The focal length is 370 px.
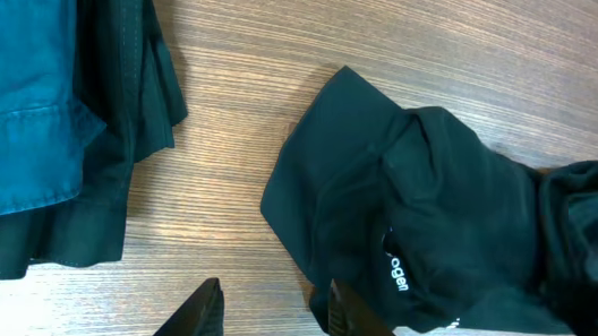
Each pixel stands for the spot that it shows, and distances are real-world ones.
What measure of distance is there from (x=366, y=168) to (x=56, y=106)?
212 mm

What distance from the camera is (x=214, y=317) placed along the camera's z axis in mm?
83

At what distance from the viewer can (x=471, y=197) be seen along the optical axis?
0.32 m

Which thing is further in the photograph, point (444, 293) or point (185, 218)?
point (444, 293)

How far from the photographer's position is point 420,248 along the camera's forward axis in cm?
30.4

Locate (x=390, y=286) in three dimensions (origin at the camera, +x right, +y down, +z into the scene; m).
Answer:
(0.075, 0.098, 0.307)

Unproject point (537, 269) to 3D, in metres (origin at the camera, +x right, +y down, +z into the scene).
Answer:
(0.219, 0.094, 0.348)

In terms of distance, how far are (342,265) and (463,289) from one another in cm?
10.7

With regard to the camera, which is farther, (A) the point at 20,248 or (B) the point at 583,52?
(B) the point at 583,52

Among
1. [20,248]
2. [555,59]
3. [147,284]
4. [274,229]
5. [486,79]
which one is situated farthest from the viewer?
[555,59]

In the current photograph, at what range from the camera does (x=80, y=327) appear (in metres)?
0.24

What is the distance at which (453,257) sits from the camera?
31.3 centimetres

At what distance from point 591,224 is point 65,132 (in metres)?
0.42

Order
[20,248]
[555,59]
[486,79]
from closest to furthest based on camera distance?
[20,248] → [486,79] → [555,59]

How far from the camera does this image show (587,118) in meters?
0.41

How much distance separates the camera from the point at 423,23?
324 millimetres

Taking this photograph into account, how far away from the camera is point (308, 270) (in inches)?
11.70

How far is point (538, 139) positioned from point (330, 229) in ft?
0.82

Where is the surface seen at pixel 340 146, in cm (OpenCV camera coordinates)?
(3.2, -1.7, 28.7)

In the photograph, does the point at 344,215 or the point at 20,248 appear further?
the point at 344,215

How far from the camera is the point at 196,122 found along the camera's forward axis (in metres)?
0.26

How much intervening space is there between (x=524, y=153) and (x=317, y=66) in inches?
9.38

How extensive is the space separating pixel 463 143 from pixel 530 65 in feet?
0.46
